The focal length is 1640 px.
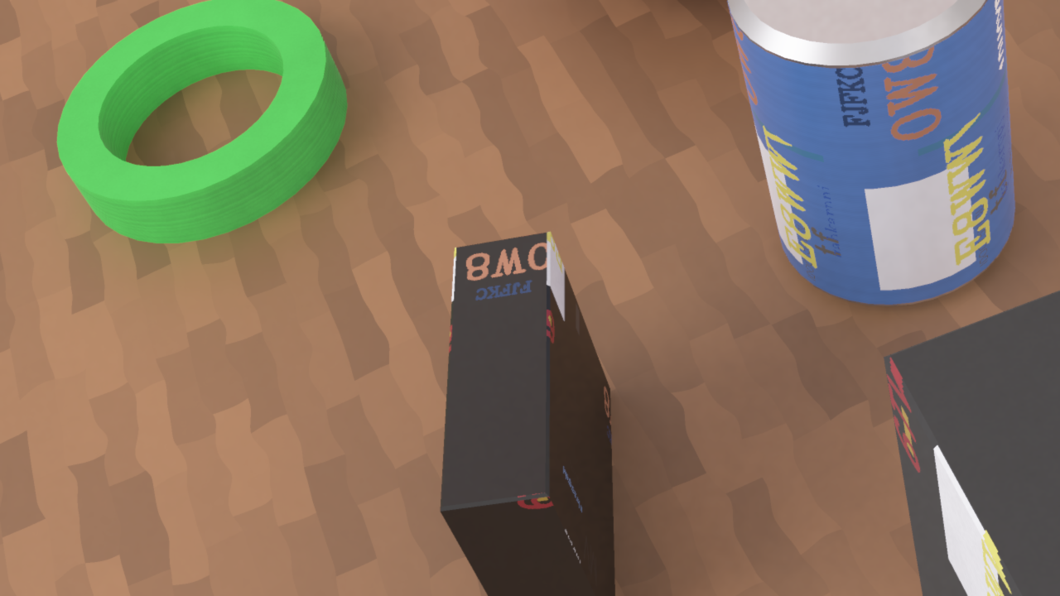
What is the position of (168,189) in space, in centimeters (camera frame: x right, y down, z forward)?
(-13.1, -3.9, 59.7)

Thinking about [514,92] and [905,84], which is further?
[514,92]

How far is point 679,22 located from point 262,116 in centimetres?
16.0

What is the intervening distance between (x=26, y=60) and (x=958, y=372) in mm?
560

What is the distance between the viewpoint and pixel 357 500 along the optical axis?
51.6 centimetres

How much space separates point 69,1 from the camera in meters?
0.734

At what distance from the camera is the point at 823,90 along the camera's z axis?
440mm

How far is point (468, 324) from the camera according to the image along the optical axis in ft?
1.461

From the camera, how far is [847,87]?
43.6cm

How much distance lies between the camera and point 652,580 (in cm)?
47.0

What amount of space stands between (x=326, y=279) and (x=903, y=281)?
0.668 ft

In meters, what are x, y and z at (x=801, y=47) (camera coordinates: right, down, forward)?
(0.072, -0.066, 0.435)

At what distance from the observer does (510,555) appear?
42.5 centimetres

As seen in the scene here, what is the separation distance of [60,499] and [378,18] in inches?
9.32

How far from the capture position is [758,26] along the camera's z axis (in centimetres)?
44.3

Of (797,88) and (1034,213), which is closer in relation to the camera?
(797,88)

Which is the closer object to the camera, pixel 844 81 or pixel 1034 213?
pixel 844 81
